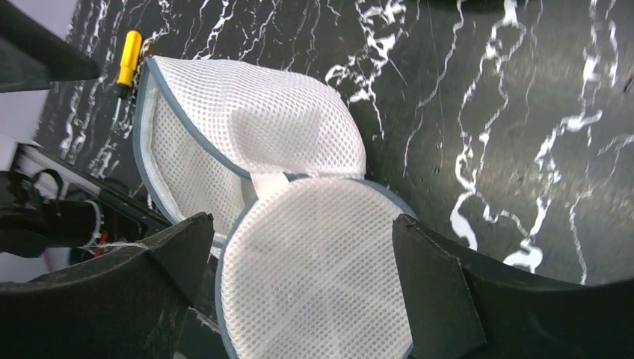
Input: Please report the distance between the fingertips and the screwdriver. Answer in mm.
Output: ~444 mm
